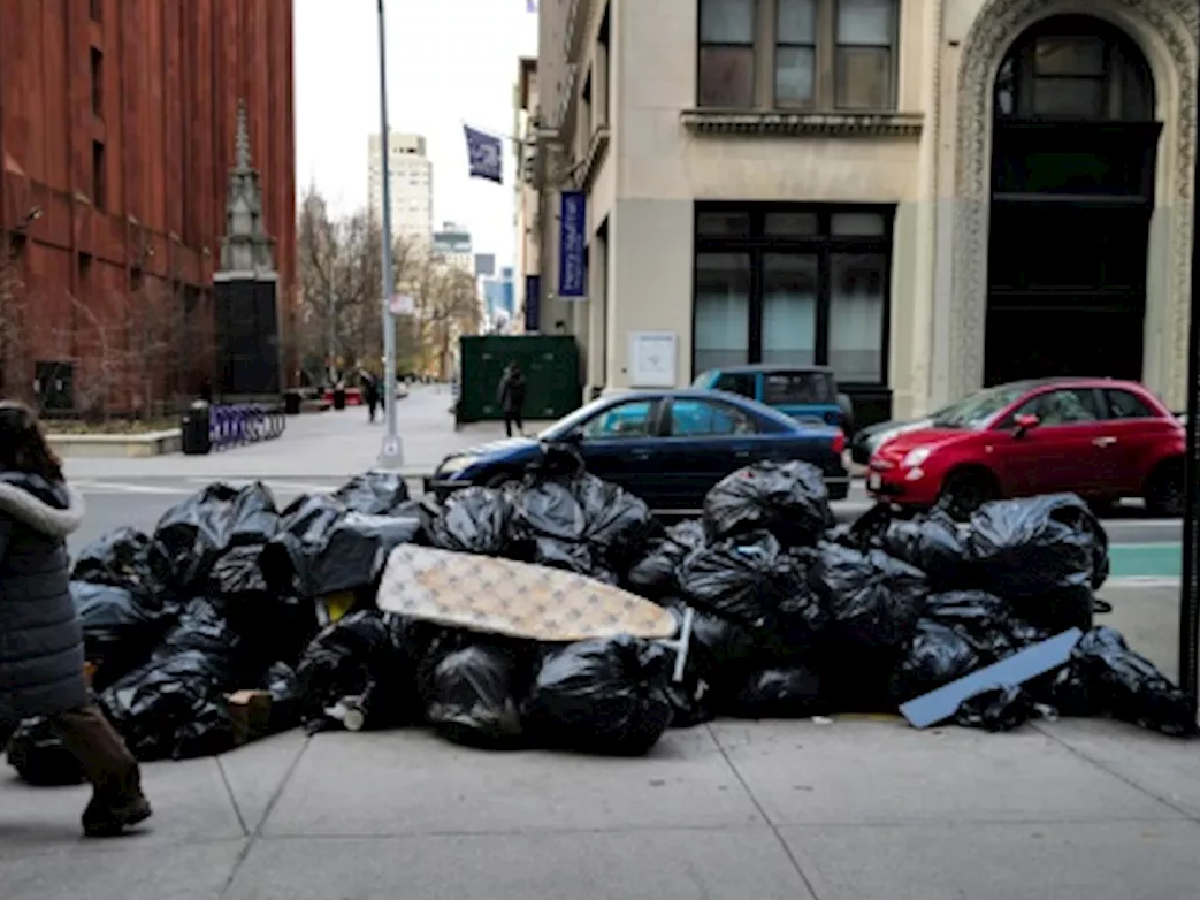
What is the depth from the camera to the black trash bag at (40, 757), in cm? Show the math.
Opposite edges: (6, 759), (78, 760)
Real size parallel to the image plane ~ 29.2 cm
Apparent size = sqrt((78 - 6)**2 + (760 - 759)**2) = 72 px
Focal length ~ 1090 px
Depth = focal length * real size / apparent size = 1090 * 29.2 / 72 = 442.1 cm
